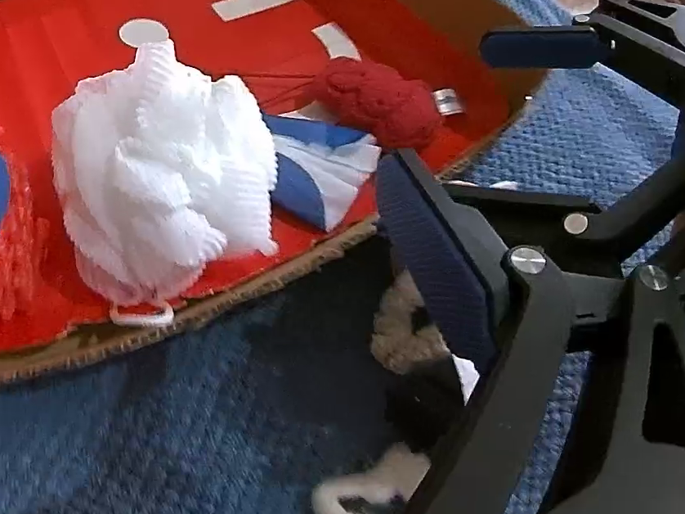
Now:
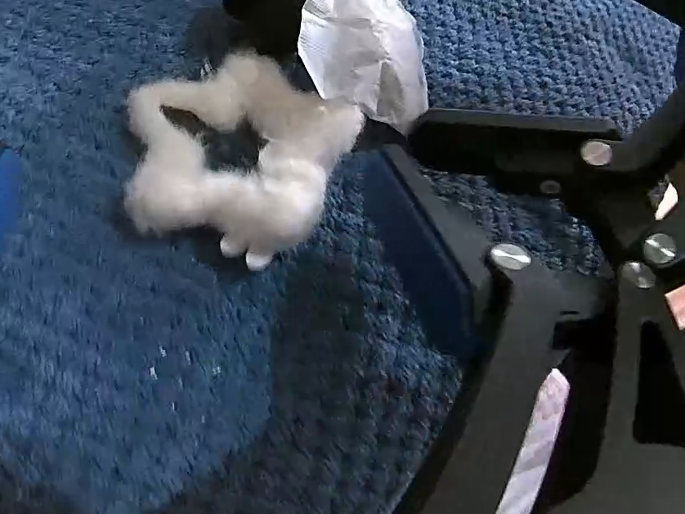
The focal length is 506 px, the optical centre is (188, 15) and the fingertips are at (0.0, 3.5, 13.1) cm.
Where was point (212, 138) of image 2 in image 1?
[372, 510]
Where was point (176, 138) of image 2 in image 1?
out of view
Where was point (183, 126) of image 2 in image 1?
[354, 508]
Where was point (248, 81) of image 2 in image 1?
[403, 474]
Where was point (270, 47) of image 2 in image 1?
[419, 445]
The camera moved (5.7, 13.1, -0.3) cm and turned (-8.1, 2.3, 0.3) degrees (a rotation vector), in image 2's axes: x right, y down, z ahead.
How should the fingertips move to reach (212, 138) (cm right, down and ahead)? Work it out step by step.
In image 1: (372, 510)
Lens distortion: too large to triangulate
Estimated depth ≈ 13.7 cm
Right of the camera = (x − centre x) × depth ÷ focal length = (212 − 188) × 13.7 ÷ 506 = 0.6 cm
Down from the camera = (y − centre y) × depth ÷ focal length = (138 − 15) × 13.7 ÷ 506 = 3.3 cm
Offset = (right, down, depth) − fingertips = (0.6, 3.3, 13.7) − (0.0, 3.5, 13.1) = (0.6, -0.2, 0.6) cm
Between the fingers? maybe
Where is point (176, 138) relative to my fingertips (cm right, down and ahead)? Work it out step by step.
In image 1: out of view, so can't triangulate
Estimated depth ≈ 13.1 cm
Right of the camera = (x − centre x) × depth ÷ focal length = (176 − 188) × 13.1 ÷ 506 = -0.3 cm
Down from the camera = (y − centre y) × depth ÷ focal length = (138 − 15) × 13.1 ÷ 506 = 3.2 cm
Offset = (right, down, depth) − fingertips = (-0.3, 3.2, 13.1) − (0.0, 3.5, 13.1) = (-0.3, -0.3, 0.0) cm
Between the fingers? yes
